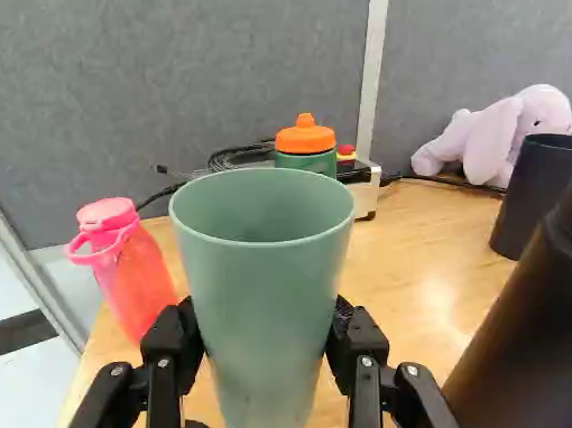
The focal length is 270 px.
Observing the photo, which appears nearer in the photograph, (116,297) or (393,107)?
(116,297)

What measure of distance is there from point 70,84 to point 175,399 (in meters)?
0.62

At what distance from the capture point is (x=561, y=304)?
0.10 meters

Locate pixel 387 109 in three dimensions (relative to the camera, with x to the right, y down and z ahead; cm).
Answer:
(23.8, -24.4, 68.4)

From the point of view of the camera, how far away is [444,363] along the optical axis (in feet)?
0.89

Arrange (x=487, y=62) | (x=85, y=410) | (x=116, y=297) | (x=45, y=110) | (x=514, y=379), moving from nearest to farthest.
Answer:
1. (x=85, y=410)
2. (x=514, y=379)
3. (x=116, y=297)
4. (x=45, y=110)
5. (x=487, y=62)

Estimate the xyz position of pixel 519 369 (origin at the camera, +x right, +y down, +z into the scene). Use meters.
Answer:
(0.104, 0.069, 0.116)

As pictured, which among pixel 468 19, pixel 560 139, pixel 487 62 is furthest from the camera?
pixel 487 62

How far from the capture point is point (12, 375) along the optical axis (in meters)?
0.91

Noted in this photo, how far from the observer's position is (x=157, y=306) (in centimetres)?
27.3

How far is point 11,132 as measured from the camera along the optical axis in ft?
1.61

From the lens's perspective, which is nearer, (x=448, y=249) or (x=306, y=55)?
(x=448, y=249)

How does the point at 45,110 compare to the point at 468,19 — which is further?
the point at 468,19

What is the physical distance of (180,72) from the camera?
541mm

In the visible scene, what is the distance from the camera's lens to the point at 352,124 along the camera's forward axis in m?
0.68

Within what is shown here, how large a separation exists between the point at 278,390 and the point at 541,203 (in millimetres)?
427

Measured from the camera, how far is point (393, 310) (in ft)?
1.10

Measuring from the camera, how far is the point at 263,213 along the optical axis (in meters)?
0.15

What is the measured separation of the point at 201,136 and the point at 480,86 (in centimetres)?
69.4

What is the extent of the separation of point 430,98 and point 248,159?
47.2 centimetres

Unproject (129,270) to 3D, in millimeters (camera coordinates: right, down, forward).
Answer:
(-151, 54, 242)

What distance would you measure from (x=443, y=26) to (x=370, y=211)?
17.53 inches

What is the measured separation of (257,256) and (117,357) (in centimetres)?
31.1
